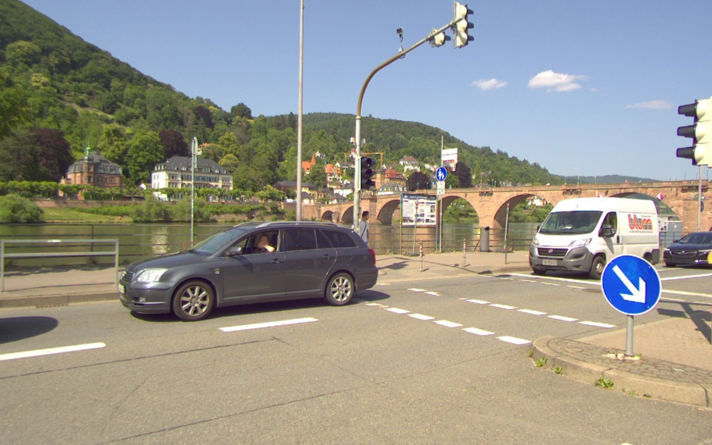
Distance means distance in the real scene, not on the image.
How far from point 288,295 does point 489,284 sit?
550 cm

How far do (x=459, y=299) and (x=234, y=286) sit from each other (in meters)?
4.39

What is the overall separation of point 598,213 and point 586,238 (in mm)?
1035

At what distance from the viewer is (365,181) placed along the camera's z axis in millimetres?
13051

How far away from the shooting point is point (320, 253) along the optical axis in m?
8.49

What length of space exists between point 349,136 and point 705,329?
902 cm

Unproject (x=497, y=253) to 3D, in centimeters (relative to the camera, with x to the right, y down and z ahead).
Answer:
(570, 120, 1921)

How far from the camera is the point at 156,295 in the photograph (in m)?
6.81

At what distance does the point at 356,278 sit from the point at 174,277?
11.2 ft

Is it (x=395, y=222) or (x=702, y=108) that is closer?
(x=702, y=108)

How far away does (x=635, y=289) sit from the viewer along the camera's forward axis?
487 centimetres

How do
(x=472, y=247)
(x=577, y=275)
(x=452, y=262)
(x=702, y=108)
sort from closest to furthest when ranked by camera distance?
(x=702, y=108), (x=577, y=275), (x=452, y=262), (x=472, y=247)

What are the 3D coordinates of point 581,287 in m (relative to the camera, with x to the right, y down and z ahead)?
(5.23, 1.45, 11.16)

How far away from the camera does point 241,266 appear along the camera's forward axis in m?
7.49

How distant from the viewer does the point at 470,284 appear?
11.2m

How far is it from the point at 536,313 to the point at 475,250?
1209cm

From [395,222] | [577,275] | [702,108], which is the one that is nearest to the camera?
[702,108]

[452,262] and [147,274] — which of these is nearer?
[147,274]

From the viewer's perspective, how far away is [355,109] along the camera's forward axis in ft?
43.2

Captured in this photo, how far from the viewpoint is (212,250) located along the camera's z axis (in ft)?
24.1

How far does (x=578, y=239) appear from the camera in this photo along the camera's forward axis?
14.0 metres

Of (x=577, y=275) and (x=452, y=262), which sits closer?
(x=577, y=275)

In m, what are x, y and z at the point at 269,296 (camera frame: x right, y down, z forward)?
(-1.46, 1.19, 7.90)
